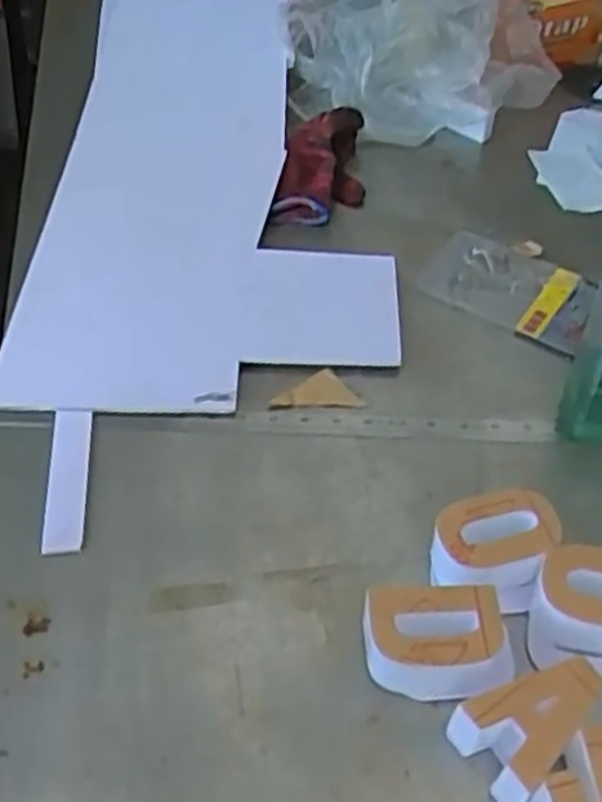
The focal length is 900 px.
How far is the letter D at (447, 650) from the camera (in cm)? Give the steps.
Edge pixels: (363, 643), (510, 643)
Physical size ~ 9.2 cm
Size in pixels = 510 - 363 = 147 px
Distance = focal length * physical size / size in pixels = 900 * 9.2 / 147 = 56.3 cm
